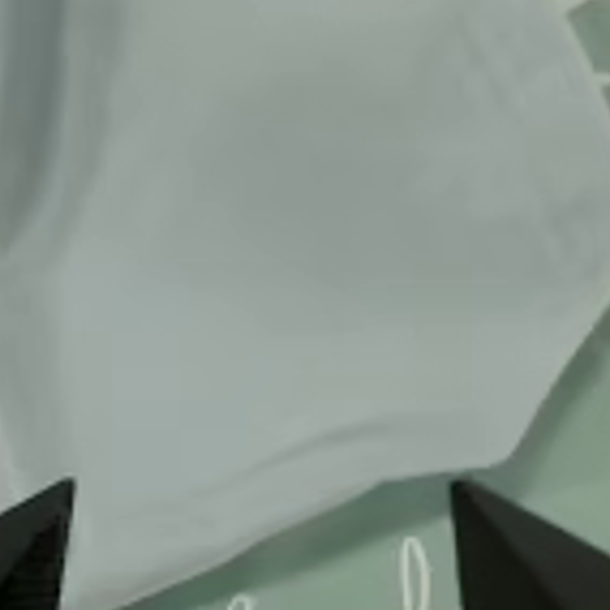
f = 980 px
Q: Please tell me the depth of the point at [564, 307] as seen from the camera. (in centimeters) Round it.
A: 24 cm.
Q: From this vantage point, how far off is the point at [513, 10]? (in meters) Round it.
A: 0.24 m.
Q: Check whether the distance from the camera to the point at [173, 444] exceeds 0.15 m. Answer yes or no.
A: Yes.
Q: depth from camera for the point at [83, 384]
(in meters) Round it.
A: 0.33 m.
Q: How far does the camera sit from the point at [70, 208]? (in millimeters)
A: 317 mm.
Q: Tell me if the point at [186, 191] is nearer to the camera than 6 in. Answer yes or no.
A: No.
